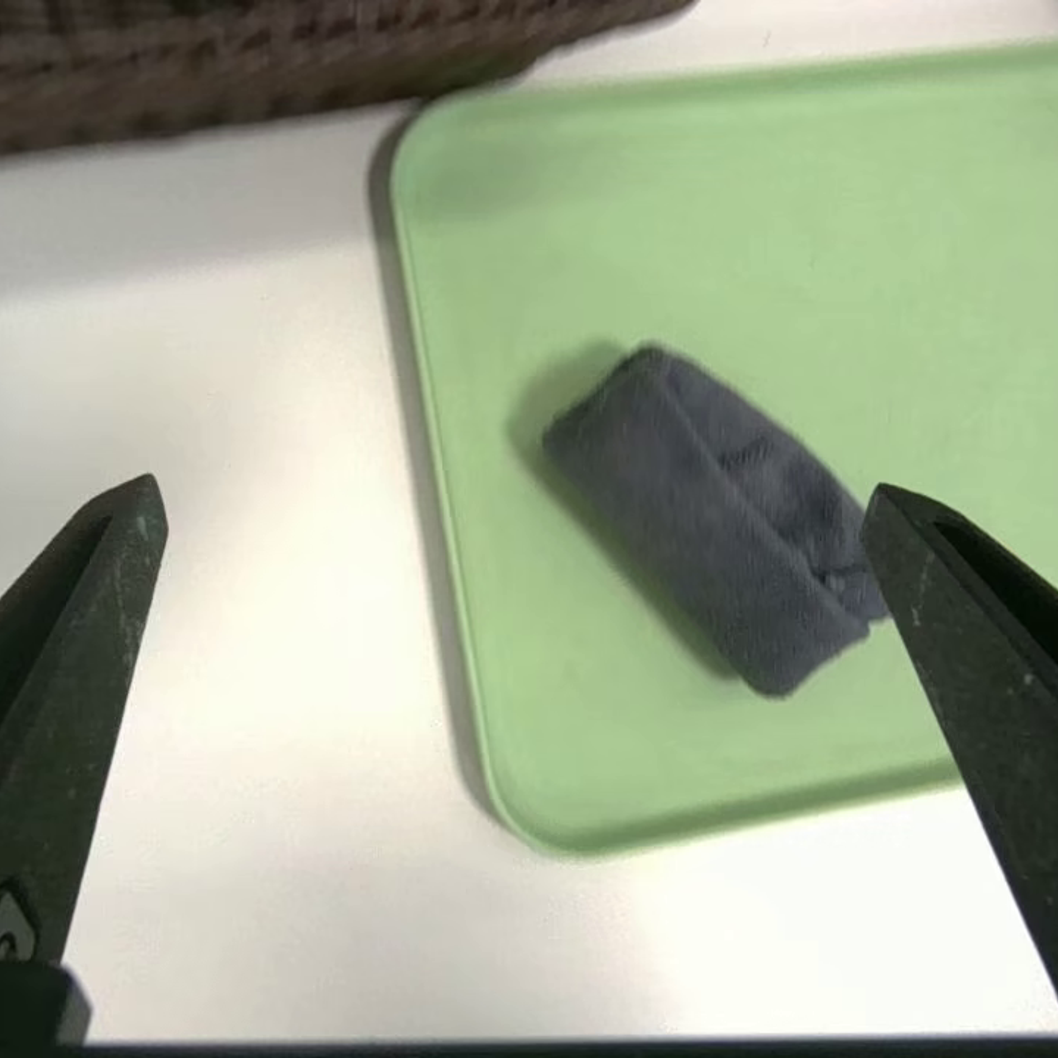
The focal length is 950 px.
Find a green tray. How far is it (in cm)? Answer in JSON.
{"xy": [1007, 254], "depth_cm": 36.6}
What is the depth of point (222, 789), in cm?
31.8
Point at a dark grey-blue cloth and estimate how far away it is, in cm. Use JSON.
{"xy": [732, 516], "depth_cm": 28.8}
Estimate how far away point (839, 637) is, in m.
0.292
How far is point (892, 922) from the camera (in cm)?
33.6
